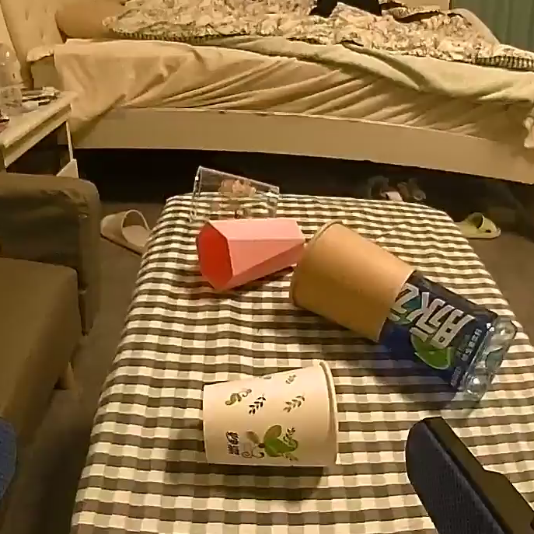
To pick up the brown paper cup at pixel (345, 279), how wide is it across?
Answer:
85 millimetres
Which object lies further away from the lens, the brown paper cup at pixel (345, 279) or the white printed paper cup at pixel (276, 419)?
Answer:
the brown paper cup
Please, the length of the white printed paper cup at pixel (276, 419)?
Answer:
81 millimetres
